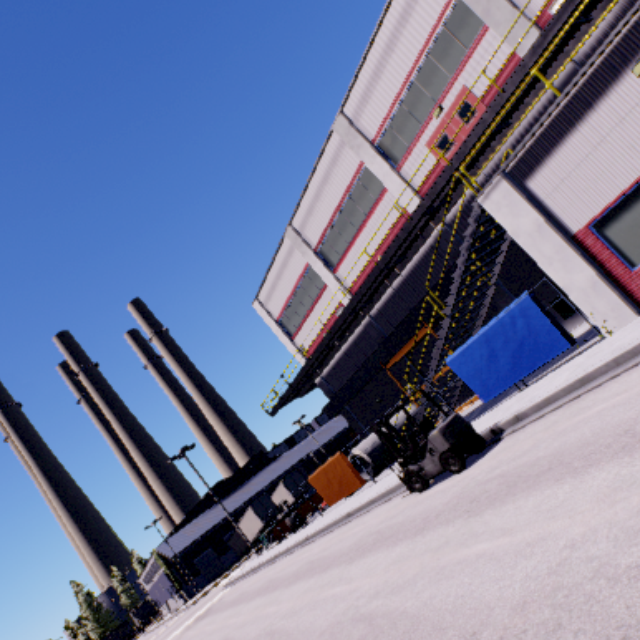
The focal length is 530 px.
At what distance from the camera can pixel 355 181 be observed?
28.8 metres

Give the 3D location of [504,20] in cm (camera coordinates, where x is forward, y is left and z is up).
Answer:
(2071, -655, 1050)

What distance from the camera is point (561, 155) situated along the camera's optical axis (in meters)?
13.3

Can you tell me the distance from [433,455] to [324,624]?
5442 mm

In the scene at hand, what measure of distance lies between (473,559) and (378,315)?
82.5ft

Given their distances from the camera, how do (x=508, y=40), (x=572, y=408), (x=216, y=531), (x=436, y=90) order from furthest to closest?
(x=216, y=531) → (x=436, y=90) → (x=508, y=40) → (x=572, y=408)

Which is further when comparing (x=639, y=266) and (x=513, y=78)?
(x=513, y=78)

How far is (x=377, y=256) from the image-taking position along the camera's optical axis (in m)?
29.8

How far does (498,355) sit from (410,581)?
33.3ft

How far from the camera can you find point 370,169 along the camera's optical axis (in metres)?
27.5

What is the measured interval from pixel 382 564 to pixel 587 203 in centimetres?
967

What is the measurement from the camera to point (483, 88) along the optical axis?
22.4m

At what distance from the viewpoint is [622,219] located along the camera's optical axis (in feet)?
42.7

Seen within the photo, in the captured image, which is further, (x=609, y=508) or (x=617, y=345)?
(x=617, y=345)

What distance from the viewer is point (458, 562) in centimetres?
692

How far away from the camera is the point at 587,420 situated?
8895 millimetres

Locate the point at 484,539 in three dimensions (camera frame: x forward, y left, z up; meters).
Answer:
(7.03, -2.25, -3.03)

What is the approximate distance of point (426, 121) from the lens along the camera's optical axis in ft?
80.8

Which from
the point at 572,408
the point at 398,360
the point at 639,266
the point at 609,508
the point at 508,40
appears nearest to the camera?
the point at 609,508

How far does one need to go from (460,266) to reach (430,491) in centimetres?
700

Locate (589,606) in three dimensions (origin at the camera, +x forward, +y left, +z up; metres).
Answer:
(3.94, -2.08, -2.23)

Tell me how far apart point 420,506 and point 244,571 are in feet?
90.8

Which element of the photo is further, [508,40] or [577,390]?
[508,40]
